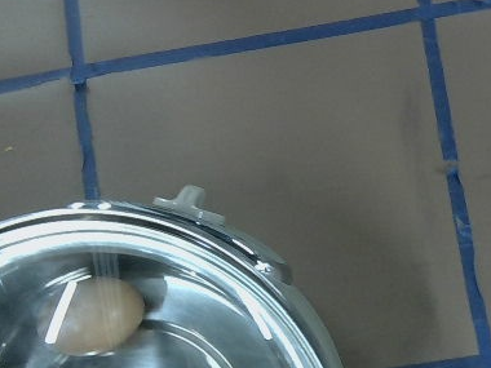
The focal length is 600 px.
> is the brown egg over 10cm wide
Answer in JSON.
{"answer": false}
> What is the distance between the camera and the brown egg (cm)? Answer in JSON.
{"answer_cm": 33.1}
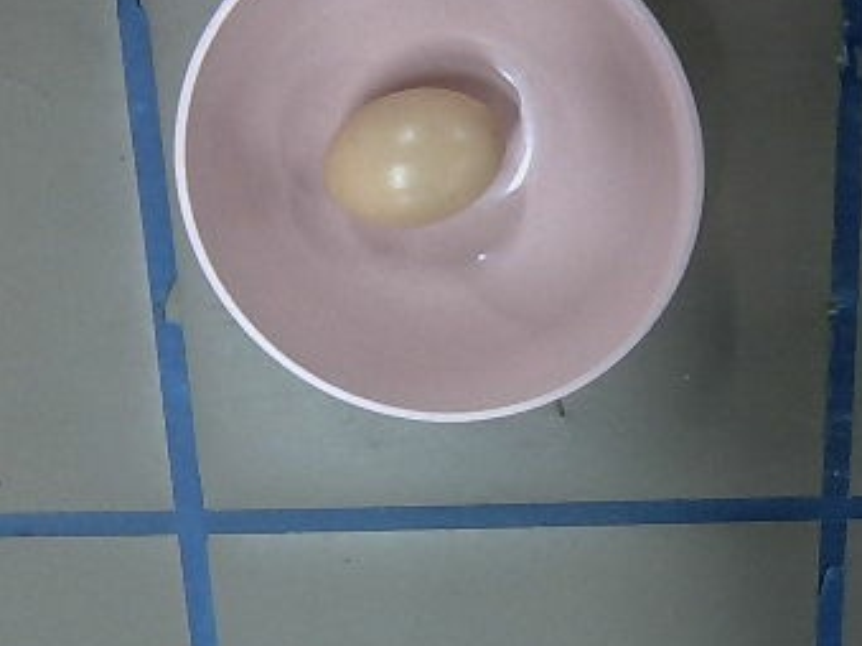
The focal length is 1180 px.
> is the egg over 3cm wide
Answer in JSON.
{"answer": true}
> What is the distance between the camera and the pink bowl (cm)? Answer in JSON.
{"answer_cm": 37.4}
